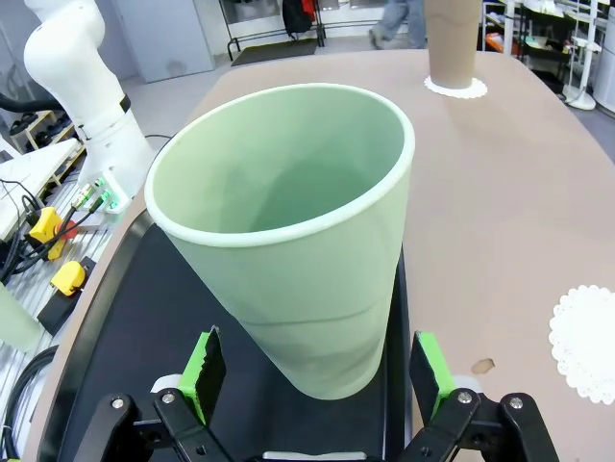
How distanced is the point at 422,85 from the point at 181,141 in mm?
451

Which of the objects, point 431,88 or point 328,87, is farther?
point 431,88

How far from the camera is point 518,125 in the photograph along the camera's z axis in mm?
362

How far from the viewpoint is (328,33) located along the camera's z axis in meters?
3.312

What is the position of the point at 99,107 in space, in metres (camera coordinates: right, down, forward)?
(-0.354, -0.228, 0.479)

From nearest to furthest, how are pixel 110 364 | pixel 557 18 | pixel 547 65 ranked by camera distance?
pixel 110 364, pixel 557 18, pixel 547 65

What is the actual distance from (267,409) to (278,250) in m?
0.160

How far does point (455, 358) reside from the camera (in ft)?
0.665

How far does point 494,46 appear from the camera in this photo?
221.8 centimetres

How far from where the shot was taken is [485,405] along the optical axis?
0.296ft

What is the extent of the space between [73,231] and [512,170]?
0.726m

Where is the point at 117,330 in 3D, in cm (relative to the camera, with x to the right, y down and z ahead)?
(-16.2, 7.4, 25.7)

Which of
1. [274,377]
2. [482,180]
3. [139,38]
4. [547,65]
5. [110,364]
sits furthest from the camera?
[139,38]

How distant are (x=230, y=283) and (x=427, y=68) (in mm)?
552

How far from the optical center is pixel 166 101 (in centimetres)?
289.3

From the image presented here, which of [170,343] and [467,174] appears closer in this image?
[170,343]

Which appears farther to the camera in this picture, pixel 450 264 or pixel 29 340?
pixel 29 340

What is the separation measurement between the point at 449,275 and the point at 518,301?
5.7 cm

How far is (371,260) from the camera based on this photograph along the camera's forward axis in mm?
95

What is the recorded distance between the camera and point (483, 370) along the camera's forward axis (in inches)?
7.60

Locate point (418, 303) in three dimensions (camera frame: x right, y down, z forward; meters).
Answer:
(0.077, 0.043, 0.235)

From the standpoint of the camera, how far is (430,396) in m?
0.105

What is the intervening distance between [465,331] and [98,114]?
0.605 m
